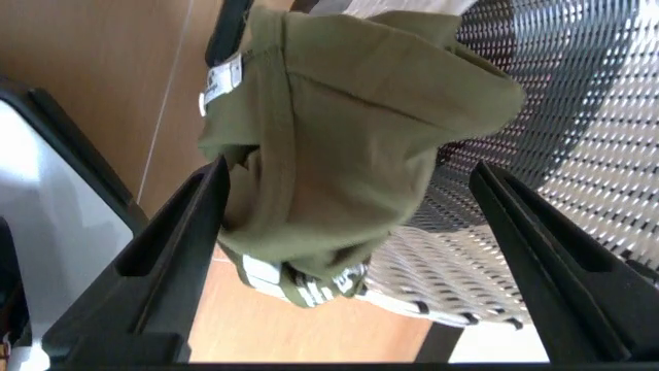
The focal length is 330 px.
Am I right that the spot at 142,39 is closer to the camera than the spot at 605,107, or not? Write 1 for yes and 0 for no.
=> 0
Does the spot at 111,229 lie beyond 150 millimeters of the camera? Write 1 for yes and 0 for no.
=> 1
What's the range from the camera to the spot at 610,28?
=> About 391 millimeters.
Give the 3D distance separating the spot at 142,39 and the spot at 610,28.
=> Straight line: 601 millimeters.
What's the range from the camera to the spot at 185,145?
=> Close to 546 millimeters.
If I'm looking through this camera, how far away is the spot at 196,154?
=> Estimated at 558 millimeters.
